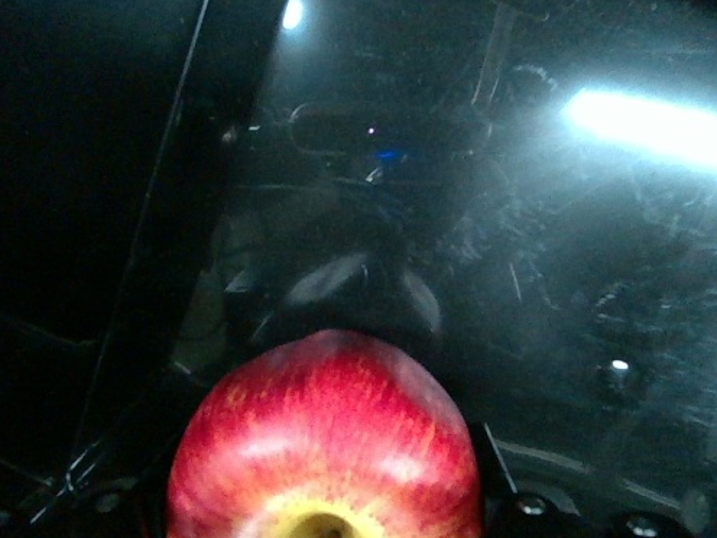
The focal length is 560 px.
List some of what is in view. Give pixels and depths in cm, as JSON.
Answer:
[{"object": "apple", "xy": [321, 464], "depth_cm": 10.6}]

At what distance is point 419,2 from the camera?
14.6cm

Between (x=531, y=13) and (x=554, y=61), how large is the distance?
0.014 meters

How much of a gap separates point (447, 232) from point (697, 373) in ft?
0.284

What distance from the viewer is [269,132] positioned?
0.159 m

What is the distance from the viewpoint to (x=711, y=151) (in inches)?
5.87

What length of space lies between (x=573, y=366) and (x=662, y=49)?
0.301ft

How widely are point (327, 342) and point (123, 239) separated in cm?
8.1

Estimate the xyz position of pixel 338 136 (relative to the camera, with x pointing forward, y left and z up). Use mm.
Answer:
(157, 5, 37)

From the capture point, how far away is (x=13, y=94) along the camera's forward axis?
6.46 inches

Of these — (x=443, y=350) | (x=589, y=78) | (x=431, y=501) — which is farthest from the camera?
(x=443, y=350)

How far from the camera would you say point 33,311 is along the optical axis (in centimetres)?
17.8

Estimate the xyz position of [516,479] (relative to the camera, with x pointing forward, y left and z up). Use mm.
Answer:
(178, -50, -67)

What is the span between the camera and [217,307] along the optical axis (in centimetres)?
17.4

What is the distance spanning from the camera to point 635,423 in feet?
0.557

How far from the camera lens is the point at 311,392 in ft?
0.372

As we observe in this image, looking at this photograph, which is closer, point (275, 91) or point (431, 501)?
point (431, 501)
